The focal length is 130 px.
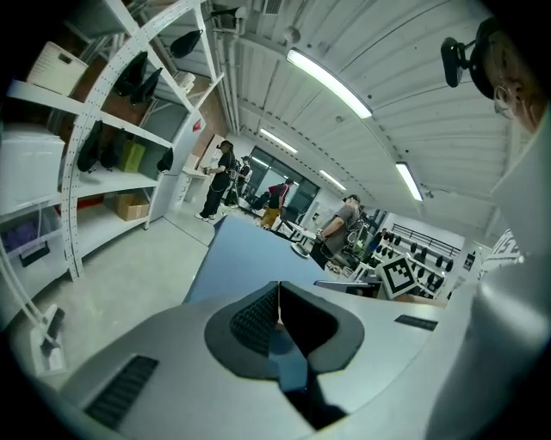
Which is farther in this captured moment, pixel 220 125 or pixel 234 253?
pixel 220 125

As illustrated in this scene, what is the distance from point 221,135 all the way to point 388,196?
570.6 cm

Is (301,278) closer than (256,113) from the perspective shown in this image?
Yes

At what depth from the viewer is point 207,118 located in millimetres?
2251

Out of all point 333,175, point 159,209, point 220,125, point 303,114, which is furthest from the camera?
point 333,175

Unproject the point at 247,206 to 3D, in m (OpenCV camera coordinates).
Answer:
(-1.114, -0.432, 4.864)

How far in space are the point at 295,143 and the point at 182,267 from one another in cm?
412.3

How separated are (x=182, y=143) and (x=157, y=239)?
1.146 meters

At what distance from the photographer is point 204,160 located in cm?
322.5

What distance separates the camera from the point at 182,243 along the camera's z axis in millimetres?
1390

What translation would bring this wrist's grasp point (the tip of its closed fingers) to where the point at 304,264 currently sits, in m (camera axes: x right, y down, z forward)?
(0.137, 0.191, 0.544)

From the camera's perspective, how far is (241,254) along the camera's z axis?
0.430 meters

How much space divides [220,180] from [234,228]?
196.3cm

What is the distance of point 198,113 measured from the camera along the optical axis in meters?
1.121

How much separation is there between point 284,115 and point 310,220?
144.17 inches

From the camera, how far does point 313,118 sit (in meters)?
2.237

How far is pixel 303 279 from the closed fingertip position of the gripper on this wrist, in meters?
0.434

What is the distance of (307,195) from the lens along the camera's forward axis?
4961 mm

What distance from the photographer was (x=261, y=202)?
4747 mm

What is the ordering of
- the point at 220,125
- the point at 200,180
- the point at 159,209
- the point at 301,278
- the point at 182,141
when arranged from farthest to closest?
the point at 220,125
the point at 200,180
the point at 159,209
the point at 182,141
the point at 301,278

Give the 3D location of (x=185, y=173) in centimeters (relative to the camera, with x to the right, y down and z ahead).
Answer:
(-150.5, -74.2, 182.6)

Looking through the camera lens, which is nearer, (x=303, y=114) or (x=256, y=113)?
(x=303, y=114)

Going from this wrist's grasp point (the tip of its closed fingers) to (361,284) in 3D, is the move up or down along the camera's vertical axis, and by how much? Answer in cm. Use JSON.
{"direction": "down", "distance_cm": 6.6}

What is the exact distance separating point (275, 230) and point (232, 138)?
12.819ft

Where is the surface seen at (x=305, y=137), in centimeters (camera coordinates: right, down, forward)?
(76.3, -217.9, 311.5)

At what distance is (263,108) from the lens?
101.58 inches

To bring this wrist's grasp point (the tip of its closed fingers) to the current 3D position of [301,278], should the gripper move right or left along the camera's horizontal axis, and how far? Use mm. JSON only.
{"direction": "right", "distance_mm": 93}
